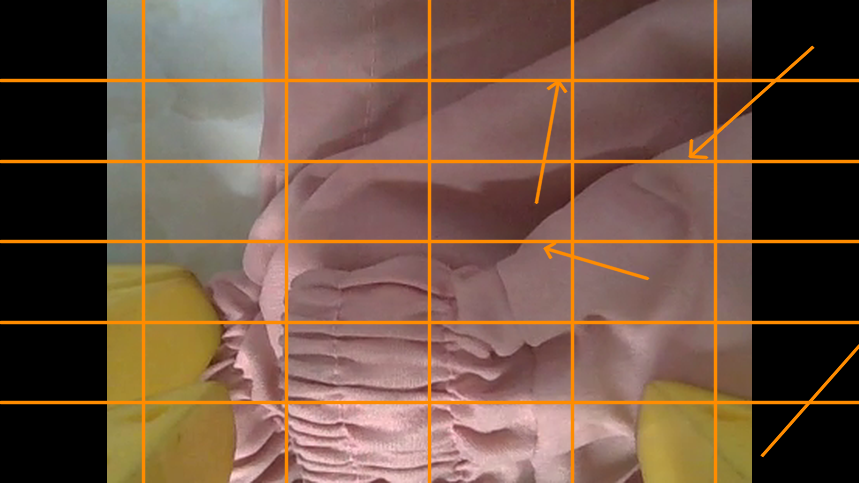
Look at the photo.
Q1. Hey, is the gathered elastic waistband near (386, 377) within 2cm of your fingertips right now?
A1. Yep

